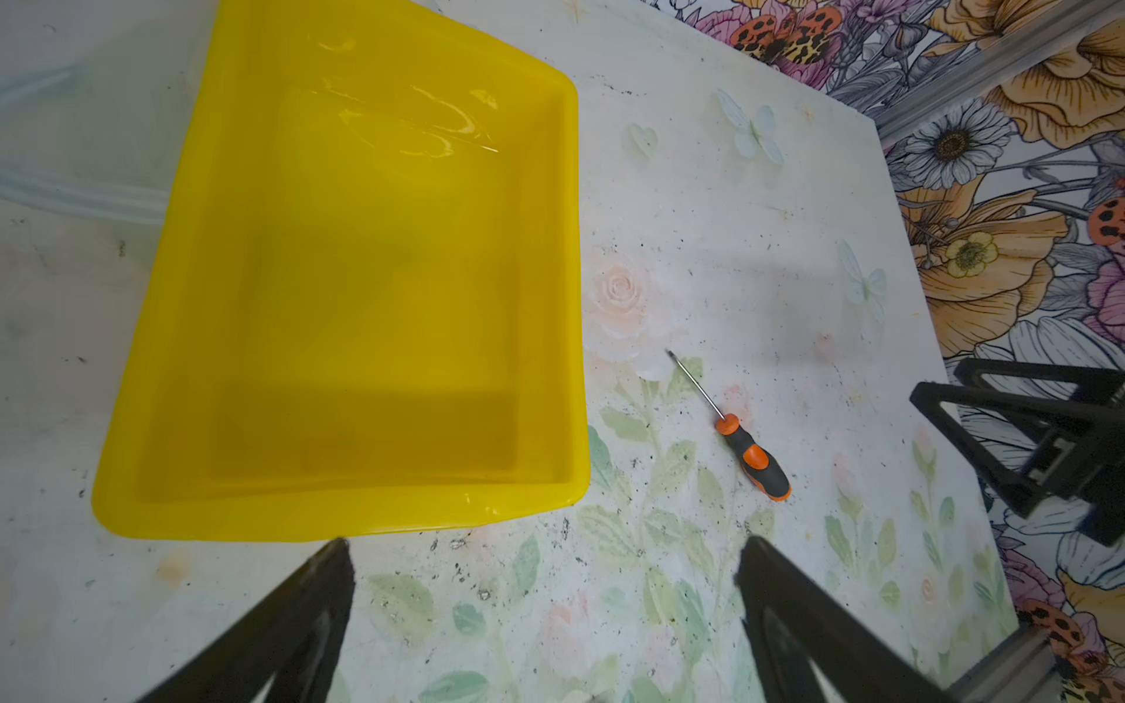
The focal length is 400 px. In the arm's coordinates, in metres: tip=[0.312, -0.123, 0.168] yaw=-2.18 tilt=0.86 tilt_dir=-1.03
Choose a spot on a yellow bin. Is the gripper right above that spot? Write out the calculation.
Yellow bin: pixel (353, 382)
Where the gripper would land: (461, 525)
Error right in the image ≈ -0.049 m
Error up in the image ≈ 0.066 m
Image right, in the arm's axes = (cos(yaw), sin(yaw)) = (cos(-2.18), sin(-2.18)) = (-0.572, -0.820)
Image up, in the arm's axes = (-sin(yaw), cos(yaw)) = (0.820, -0.572)
Move = error right × image right + error up × image up = -0.049 × (-0.572, -0.820) + 0.066 × (0.820, -0.572) = (0.082, 0.002) m
New position = tip + move = (0.312, -0.123) + (0.082, 0.002) = (0.394, -0.121) m
Length of the move = √(0.082² + 0.002²) = 0.082 m
Lined up (within 0.02 m)? 0.082 ≥ 0.02, so no
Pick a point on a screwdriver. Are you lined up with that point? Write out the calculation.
Screwdriver: pixel (763, 472)
Where the gripper would land: (461, 525)
Error right in the image ≈ 0.264 m
Error up in the image ≈ 0.017 m
Image right, in the arm's axes = (cos(yaw), sin(yaw)) = (cos(-2.18), sin(-2.18)) = (-0.572, -0.820)
Image up, in the arm's axes = (-sin(yaw), cos(yaw)) = (0.820, -0.572)
Move = error right × image right + error up × image up = 0.264 × (-0.572, -0.820) + 0.017 × (0.820, -0.572) = (-0.137, -0.226) m
New position = tip + move = (0.312, -0.123) + (-0.137, -0.226) = (0.175, -0.349) m
Length of the move = √((-0.137)² + (-0.226)²) = 0.264 m
Lined up (within 0.02 m)? 0.264 ≥ 0.02, so no
